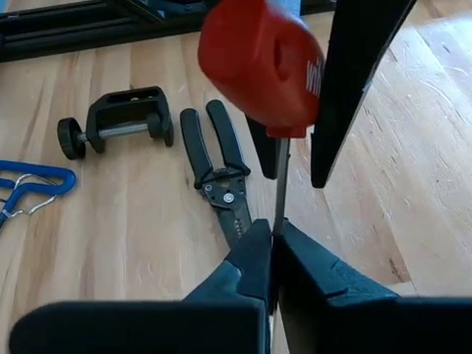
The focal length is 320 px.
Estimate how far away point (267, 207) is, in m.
0.277
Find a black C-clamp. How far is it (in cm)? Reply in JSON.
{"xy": [114, 117], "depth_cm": 31.0}
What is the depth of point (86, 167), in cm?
30.9
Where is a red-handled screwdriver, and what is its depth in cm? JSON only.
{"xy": [260, 64], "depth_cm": 6.0}
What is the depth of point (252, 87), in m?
0.063
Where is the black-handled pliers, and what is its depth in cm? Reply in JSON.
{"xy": [222, 173], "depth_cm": 28.6}
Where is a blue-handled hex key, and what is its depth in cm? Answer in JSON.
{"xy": [20, 187], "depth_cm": 29.2}
